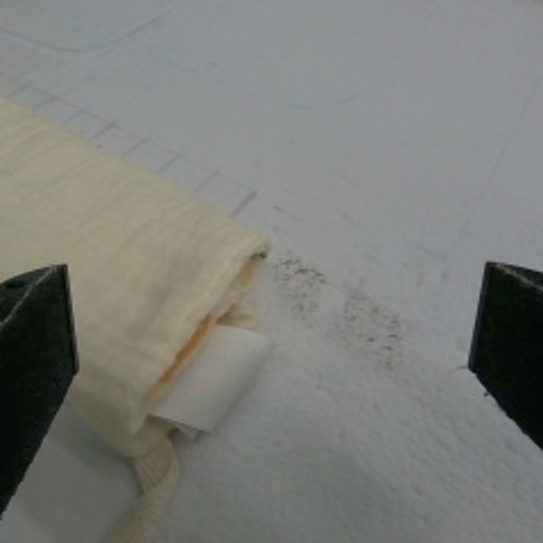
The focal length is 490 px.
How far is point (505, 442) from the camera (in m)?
0.13
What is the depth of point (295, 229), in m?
0.18
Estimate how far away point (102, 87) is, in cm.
24.6
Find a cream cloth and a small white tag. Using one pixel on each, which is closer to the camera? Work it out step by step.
Cream cloth: pixel (1, 195), depth ≈ 16.2 cm
Small white tag: pixel (216, 378), depth ≈ 13.8 cm
Comparison: 13.8 < 16.2
Answer: small white tag
